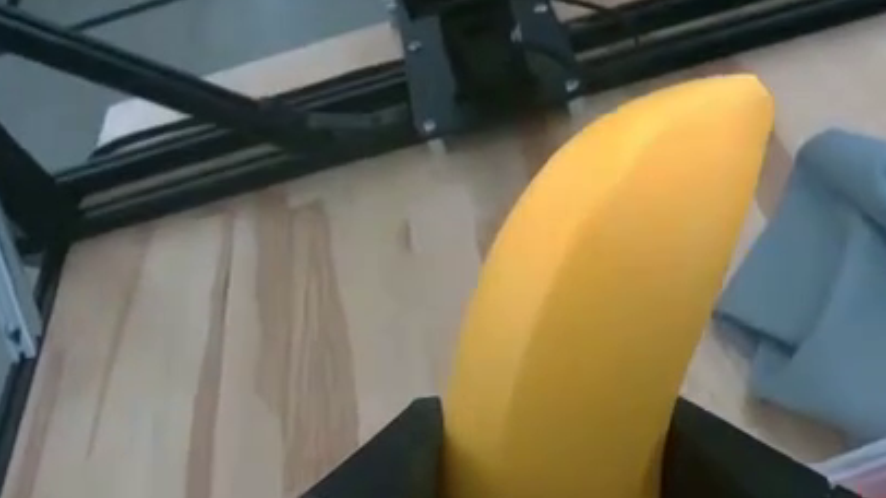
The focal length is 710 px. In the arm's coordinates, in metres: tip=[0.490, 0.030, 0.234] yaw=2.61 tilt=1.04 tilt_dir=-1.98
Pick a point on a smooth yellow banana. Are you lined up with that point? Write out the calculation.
Smooth yellow banana: at (599, 361)
Spot straight below the gripper: (549, 421)
Gap right in the image: about 0.009 m
Gap up in the image: about -0.005 m (as if seen from straight overhead; perspective puts the point's pixel above the landing spot)
Image right, in the arm's axes = (cos(yaw), sin(yaw)) = (cos(2.61), sin(2.61)) = (-0.862, 0.507)
Image up, in the arm's axes = (-sin(yaw), cos(yaw)) = (-0.507, -0.862)
Move = gap right * image right + gap up * image up = 0.009 * (-0.862, 0.507) + (-0.005) * (-0.507, -0.862) = (-0.005, 0.009) m
Goal = tip + move = (0.490, 0.030) + (-0.005, 0.009) = (0.485, 0.039) m
Distance to move = sqrt((-0.005)^2 + 0.009^2) = 0.010 m
Lined up (within 0.02 m)? 0.010 < 0.02, so yes
